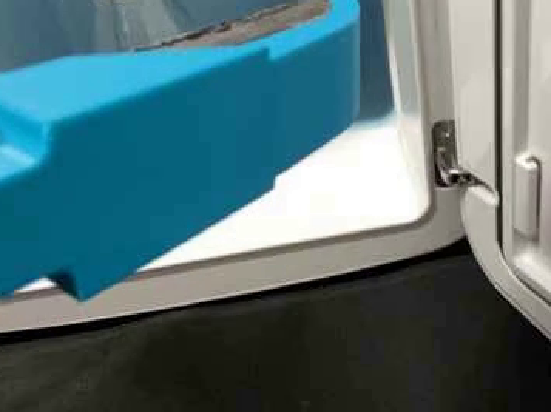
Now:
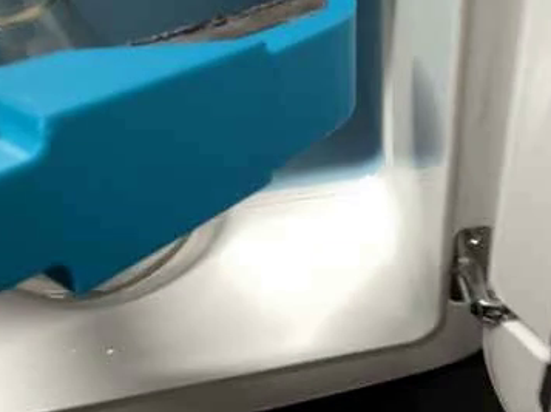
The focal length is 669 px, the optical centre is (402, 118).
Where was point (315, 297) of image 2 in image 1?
[342, 198]
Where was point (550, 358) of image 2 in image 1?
[497, 201]
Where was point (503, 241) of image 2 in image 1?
[460, 121]
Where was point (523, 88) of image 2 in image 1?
[453, 0]
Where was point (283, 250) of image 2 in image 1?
[319, 173]
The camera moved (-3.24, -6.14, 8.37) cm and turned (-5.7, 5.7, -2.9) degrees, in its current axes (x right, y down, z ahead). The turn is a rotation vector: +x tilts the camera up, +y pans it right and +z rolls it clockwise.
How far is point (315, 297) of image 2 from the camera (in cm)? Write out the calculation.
Match in image 1: (342, 198)
Lens distortion: small
Corrected for the turn = (342, 198) rotated by (5.7, -5.7, 2.9) degrees = (272, 127)
Shift in y = 127 - 297 = -170 px
Pixels from centre = 127 - 118 = 9 px
Depth = (focal length * move down - pixels from centre * move ahead) / shift = (669 * (-6.14) - 9 * 8.37) / (-170) = (-4107.66 - 75.33) / (-170) = -4182.99 / (-170) = 24.6 cm
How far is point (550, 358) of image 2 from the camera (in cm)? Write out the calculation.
Match in image 1: (497, 201)
Lens distortion: small
Corrected for the turn = (497, 201) rotated by (5.7, -5.7, 2.9) degrees = (427, 137)
Shift in y = 137 - 358 = -221 px
Pixels from centre = 137 - 118 = 19 px
Depth = (focal length * move down - pixels from centre * move ahead) / shift = (669 * (-6.14) - 19 * 8.37) / (-221) = (-4107.66 - 159.03) / (-221) = -4266.69 / (-221) = 19.3 cm
